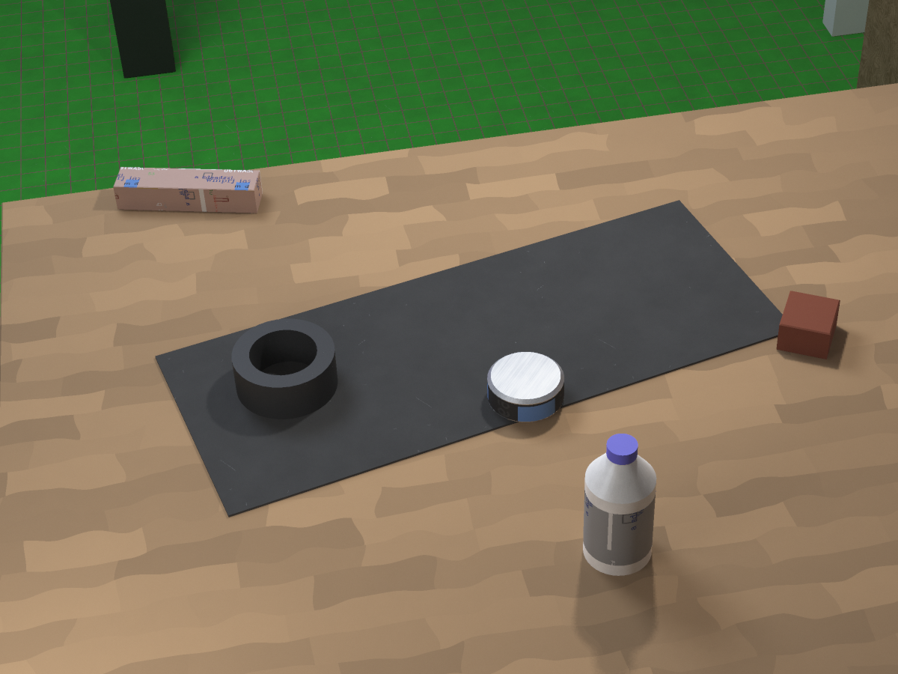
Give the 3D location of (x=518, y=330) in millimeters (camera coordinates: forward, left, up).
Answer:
(2020, -81, 7)

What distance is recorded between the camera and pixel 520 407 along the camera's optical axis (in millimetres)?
1884

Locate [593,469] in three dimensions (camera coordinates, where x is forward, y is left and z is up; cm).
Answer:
(169.2, -14.0, -12.9)

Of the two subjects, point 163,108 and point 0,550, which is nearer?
point 0,550

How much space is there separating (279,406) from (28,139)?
1893mm

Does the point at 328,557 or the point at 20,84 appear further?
the point at 20,84

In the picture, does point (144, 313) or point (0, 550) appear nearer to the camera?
point (0, 550)

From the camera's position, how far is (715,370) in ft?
6.437

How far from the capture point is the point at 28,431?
1.923 m

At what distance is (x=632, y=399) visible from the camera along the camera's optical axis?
6.334ft

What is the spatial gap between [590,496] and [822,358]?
421mm

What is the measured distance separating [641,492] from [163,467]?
53.3 centimetres

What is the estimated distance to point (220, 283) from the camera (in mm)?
2107

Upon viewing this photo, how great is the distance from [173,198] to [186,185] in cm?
2.5

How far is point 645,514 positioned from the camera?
1693 millimetres

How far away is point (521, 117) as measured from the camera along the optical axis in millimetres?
3605

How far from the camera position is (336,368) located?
1948 millimetres

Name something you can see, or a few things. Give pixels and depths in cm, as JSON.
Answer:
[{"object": "can", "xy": [525, 386], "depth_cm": 189.6}]
